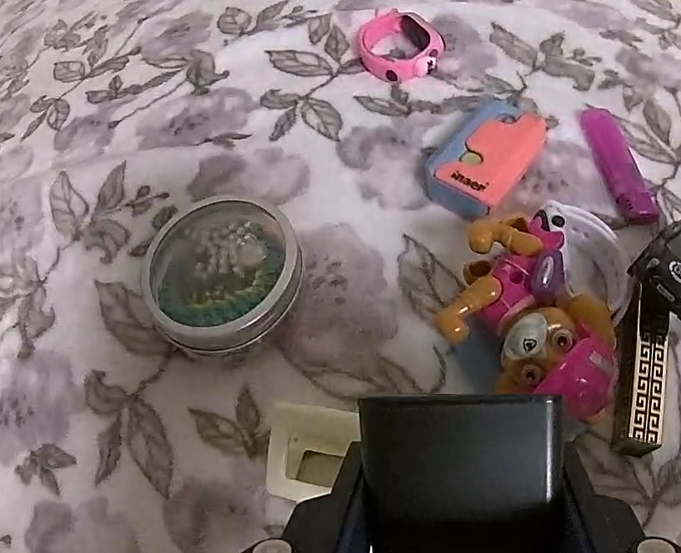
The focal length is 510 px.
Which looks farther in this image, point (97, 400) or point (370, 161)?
point (370, 161)

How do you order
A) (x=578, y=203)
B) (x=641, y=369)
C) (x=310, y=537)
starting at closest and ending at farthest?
(x=310, y=537) < (x=641, y=369) < (x=578, y=203)

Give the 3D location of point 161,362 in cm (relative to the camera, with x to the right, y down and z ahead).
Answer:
(-8.3, 3.7, 22.2)

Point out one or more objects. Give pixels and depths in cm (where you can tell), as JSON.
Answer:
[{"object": "pink watch", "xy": [401, 44], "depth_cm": 32.1}, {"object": "purple lighter", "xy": [617, 162], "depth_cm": 24.4}, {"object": "black toy car", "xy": [680, 266], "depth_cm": 17.4}, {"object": "black-and-gold patterned box", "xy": [643, 387], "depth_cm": 17.1}, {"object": "blue-and-coral case", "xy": [485, 157], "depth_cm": 23.7}, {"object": "round clear-lidded tin", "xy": [225, 273]}]

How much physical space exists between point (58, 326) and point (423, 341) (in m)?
0.186

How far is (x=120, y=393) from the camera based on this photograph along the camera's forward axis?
21.6 cm

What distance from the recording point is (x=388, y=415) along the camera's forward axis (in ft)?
0.317

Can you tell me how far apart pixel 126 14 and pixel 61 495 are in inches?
15.61

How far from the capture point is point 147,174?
0.275 metres

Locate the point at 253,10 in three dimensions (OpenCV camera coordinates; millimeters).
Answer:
(-79, -210, 367)

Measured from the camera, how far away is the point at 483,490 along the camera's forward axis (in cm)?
8.9

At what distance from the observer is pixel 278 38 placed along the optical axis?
0.335 meters

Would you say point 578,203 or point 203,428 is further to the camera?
point 578,203

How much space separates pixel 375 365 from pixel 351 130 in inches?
5.47

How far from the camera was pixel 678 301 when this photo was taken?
0.168 m

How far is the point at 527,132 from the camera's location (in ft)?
0.798

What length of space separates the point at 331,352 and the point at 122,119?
0.225 metres

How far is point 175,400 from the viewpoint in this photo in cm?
21.2
